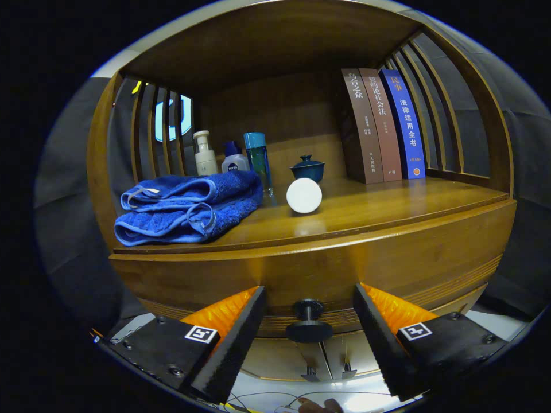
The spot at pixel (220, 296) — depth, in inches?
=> Around 5.6 in.
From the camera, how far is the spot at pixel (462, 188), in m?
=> Maybe 0.152 m.
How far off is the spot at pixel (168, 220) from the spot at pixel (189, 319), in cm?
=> Estimated: 11.5 cm.
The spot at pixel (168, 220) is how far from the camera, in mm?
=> The spot at pixel (168, 220) sits about 166 mm away.
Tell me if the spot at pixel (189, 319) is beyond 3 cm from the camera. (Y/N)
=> Y
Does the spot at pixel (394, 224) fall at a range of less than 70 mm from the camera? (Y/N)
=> N
